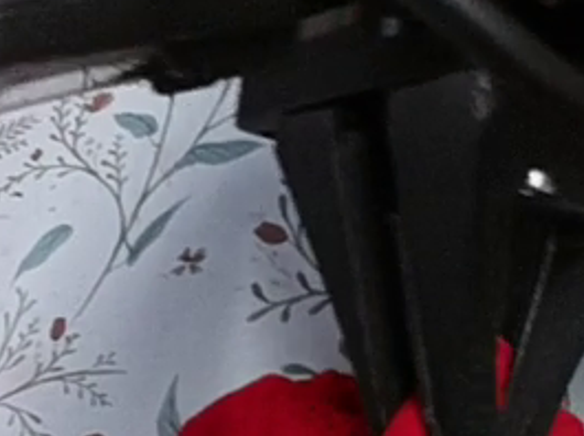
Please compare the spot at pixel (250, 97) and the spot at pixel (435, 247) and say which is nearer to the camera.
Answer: The spot at pixel (435, 247)
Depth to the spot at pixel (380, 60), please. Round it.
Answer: About 0.12m
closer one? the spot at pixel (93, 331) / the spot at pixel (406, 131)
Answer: The spot at pixel (406, 131)
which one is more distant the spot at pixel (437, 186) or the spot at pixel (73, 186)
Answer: The spot at pixel (73, 186)
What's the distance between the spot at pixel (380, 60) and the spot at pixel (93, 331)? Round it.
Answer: About 0.13m
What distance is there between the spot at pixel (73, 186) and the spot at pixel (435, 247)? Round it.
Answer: About 0.18m
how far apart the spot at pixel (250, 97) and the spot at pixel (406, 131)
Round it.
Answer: About 0.05m
